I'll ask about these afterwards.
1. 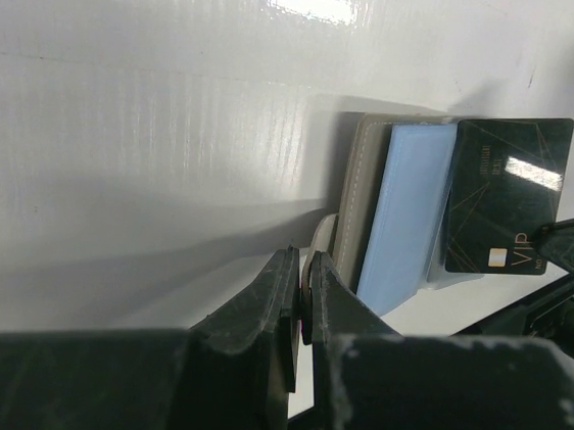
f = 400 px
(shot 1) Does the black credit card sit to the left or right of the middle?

right

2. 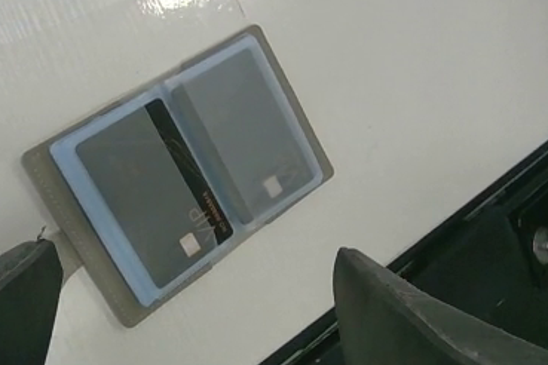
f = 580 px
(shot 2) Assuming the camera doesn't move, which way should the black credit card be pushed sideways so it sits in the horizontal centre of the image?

right

